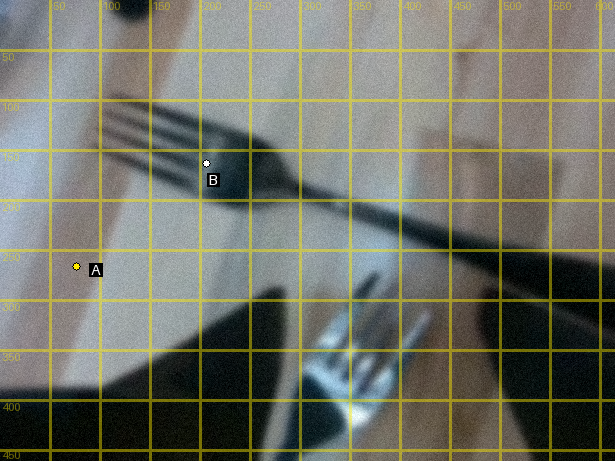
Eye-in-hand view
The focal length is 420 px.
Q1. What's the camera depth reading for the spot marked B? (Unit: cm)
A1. Its depth is about 12.8 cm.

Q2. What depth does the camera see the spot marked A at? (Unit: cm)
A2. I'd estimate 14.5 cm.

